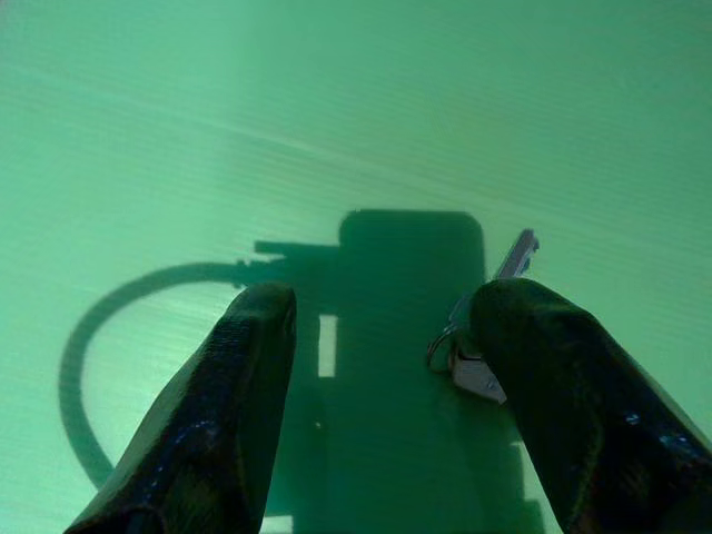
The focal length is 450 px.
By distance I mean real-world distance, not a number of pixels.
The spot at [340, 141] and the spot at [16, 302] are 10.0 cm apart.
A straight line from the spot at [174, 107] to the spot at [255, 239] would be 4.9 cm long.
Looking through the camera, the spot at [344, 324] is about 12.7 cm away.
The spot at [649, 316] lies at a distance from the spot at [120, 90] of about 17.4 cm.
In this image, the depth of the spot at [16, 302] is roughly 11.7 cm.
The spot at [340, 141] has a depth from the camera of 13.9 cm.
As far as I can tell, the spot at [174, 107] is 13.6 cm from the camera.
